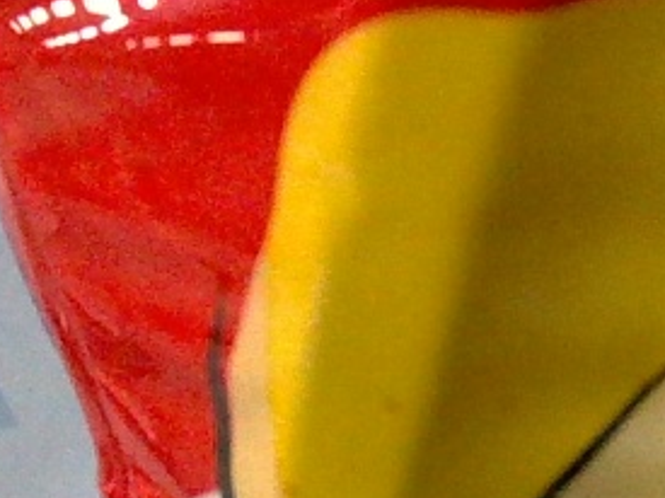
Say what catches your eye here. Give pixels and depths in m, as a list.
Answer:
- drink (467, 201): 0.058 m

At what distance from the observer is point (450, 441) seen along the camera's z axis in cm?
6.0

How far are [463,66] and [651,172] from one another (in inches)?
0.55

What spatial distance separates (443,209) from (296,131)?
10mm

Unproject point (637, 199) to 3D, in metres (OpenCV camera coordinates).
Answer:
(0.019, -0.003, 0.060)

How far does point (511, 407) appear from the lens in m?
0.060

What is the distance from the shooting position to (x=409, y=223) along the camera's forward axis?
5.8cm

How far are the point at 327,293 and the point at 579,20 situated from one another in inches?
0.88

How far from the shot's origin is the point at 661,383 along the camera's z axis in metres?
0.062

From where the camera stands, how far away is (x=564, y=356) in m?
0.060

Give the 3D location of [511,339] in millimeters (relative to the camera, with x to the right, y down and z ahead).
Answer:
(11, 6, 60)

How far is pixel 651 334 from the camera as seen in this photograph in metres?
0.061

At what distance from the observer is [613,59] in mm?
59

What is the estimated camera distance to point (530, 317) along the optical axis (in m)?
0.060
